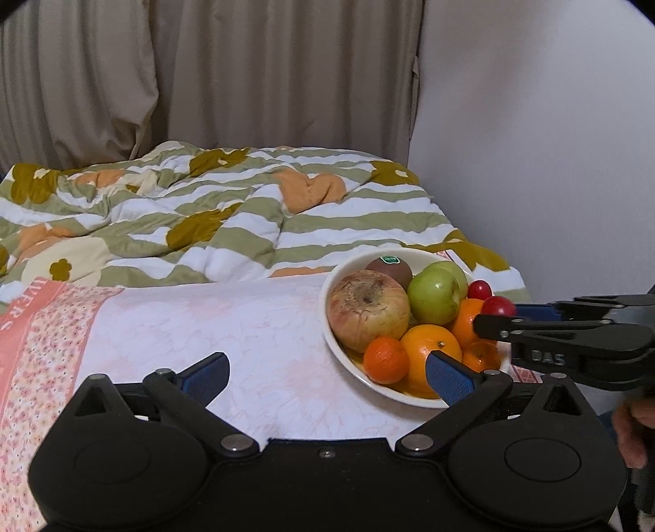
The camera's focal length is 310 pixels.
Prompt: How far is it from the blotchy apple at (x=369, y=309) over to the cream bowl at (x=335, y=348)? Answer in centimetres. Number only.
Response: 4.1

Prompt: Please compare the point at (x=169, y=251) and the mandarin at (x=386, y=360) and say which is nearer to the camera.
Response: mandarin at (x=386, y=360)

Prompt: Tell me if the blotchy apple at (x=369, y=309) is nearer to the camera than 39 centimeters.
Response: Yes

Prompt: Depth check: which is nearer the camera, the round red fruit at (x=498, y=306) or the cream bowl at (x=335, y=348)?
Response: round red fruit

